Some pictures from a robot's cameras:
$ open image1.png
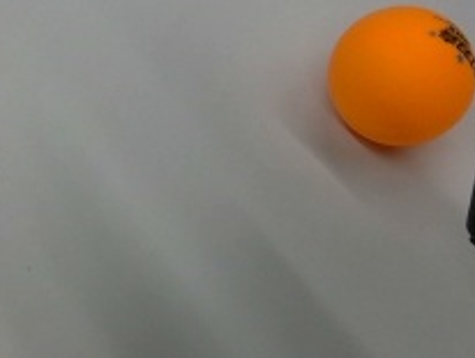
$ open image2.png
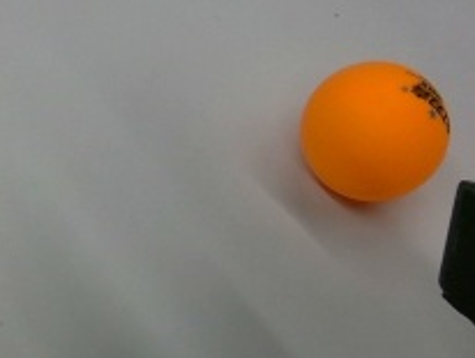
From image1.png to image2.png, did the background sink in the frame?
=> yes
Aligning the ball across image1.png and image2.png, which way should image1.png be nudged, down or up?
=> down
